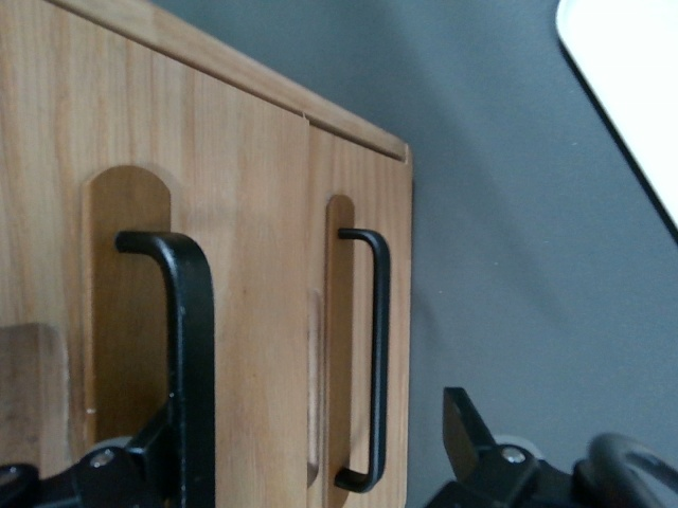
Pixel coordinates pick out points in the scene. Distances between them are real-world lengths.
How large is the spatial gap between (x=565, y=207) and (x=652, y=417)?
6.35 inches

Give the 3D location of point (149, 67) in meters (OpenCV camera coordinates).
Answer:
(-0.074, -0.072, 0.155)

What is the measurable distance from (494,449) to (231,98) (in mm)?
173

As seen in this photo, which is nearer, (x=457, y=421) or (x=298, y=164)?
(x=457, y=421)

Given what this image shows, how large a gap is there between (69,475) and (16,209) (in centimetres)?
7.7

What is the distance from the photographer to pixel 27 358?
122mm

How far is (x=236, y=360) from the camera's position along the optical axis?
0.188 m

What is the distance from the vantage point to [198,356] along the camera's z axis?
0.124 meters

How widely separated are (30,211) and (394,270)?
0.258m

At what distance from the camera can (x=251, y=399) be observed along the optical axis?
19.5 cm

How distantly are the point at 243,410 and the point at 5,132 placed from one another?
14.0cm

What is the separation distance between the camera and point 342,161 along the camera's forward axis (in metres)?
0.268

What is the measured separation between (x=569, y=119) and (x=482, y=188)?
0.264 feet

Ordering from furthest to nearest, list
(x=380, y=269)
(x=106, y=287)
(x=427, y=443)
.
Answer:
(x=427, y=443)
(x=380, y=269)
(x=106, y=287)

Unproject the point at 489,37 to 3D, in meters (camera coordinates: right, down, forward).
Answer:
(0.120, -0.179, 0.333)

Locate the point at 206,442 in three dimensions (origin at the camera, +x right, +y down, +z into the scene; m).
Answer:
(-0.042, 0.058, 0.124)

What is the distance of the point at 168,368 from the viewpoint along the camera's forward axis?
12.0 centimetres

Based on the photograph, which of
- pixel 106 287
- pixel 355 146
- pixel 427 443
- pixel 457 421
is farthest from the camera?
pixel 427 443

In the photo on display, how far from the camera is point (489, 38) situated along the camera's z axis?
1.094ft

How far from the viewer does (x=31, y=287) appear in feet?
0.402

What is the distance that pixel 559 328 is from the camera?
315 mm

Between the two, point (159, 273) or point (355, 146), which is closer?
point (159, 273)

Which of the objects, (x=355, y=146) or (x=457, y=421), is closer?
(x=457, y=421)
